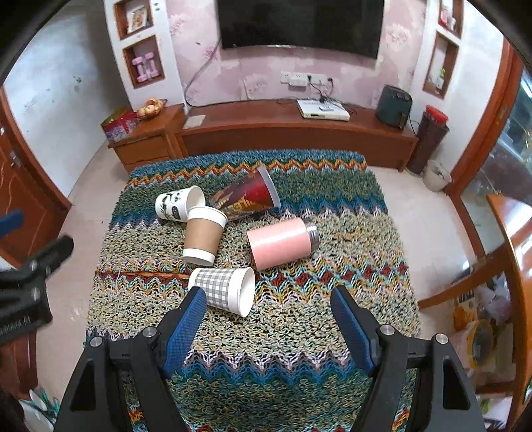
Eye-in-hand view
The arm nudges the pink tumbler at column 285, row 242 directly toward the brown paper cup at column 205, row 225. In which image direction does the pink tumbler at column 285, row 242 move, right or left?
left
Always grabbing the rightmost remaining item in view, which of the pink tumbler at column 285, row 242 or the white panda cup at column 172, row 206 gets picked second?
the white panda cup
